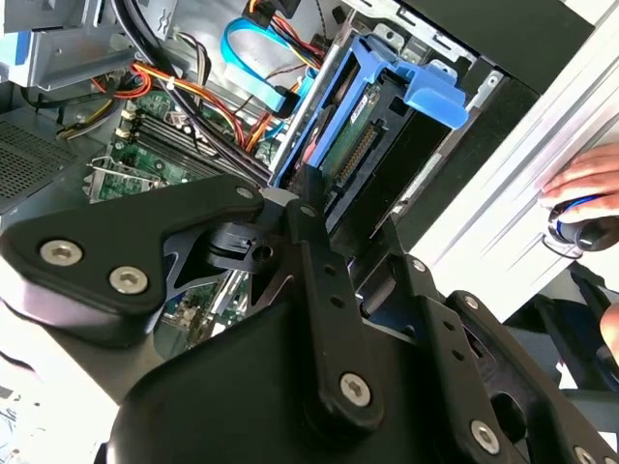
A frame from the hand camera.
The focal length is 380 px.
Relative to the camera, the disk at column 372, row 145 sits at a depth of 0.131 meters.
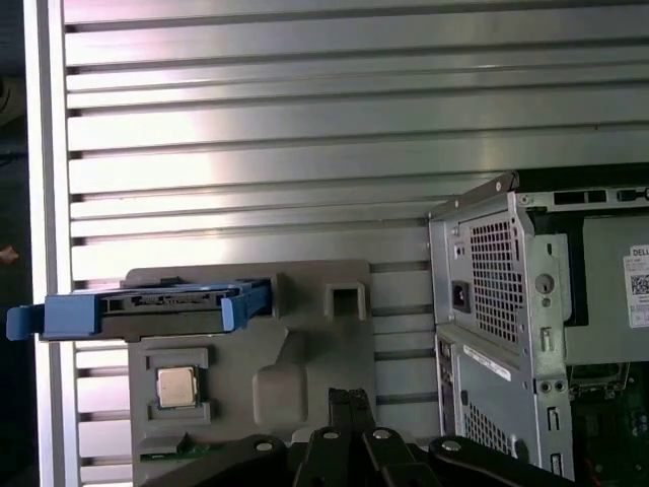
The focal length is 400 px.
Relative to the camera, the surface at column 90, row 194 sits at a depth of 0.365 meters.
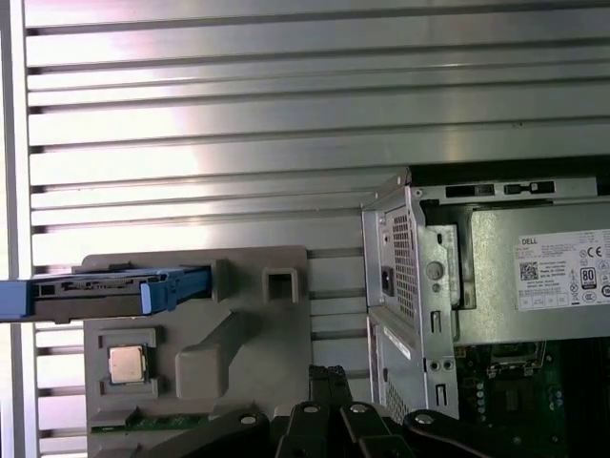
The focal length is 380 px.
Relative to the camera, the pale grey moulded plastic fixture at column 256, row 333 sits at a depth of 0.360 meters.
